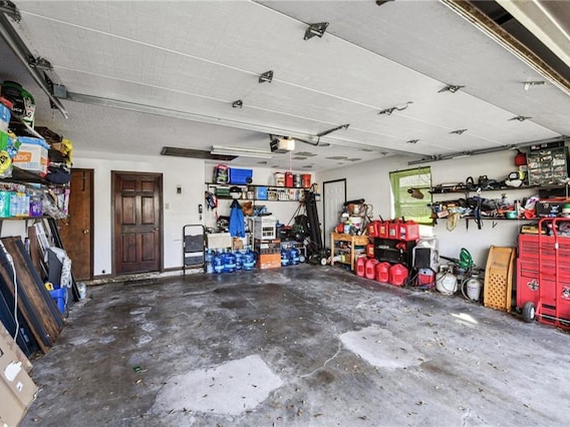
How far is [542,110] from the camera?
8.66 ft

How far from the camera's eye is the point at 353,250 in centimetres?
619

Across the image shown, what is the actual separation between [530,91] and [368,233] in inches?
157

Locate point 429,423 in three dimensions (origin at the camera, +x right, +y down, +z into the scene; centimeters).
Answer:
(94, 138, 178)

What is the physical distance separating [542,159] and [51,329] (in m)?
6.47

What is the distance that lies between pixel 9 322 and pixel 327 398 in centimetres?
287

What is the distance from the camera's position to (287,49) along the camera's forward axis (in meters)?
1.74

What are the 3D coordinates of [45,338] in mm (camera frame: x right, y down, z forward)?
(-2364, 1233, 2561)

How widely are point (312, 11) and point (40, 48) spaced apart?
1722mm

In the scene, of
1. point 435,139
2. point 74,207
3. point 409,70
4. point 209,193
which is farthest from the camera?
point 209,193

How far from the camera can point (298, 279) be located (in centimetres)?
546

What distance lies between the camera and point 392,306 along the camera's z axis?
394 cm

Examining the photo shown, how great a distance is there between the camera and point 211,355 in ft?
8.38

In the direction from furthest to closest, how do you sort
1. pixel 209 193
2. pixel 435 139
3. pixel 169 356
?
pixel 209 193
pixel 435 139
pixel 169 356

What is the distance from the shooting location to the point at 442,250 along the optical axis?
5.21 meters

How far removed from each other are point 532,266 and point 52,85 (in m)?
5.69

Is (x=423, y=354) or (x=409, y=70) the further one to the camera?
(x=423, y=354)

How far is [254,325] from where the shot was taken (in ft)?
10.6

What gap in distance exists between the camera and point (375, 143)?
4.26 m

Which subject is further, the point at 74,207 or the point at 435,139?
the point at 74,207

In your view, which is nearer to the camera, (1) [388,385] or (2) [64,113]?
(1) [388,385]

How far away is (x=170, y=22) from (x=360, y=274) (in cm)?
538

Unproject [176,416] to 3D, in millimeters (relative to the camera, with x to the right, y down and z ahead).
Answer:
(-740, 1375, 1785)
